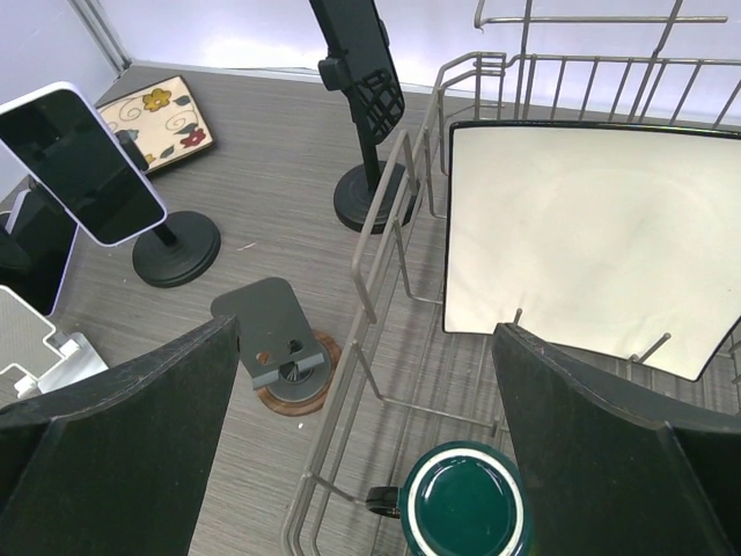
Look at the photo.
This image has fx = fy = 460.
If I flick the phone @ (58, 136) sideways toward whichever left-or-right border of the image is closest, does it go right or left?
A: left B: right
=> A: left
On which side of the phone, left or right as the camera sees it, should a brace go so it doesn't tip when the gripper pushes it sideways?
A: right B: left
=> B: left
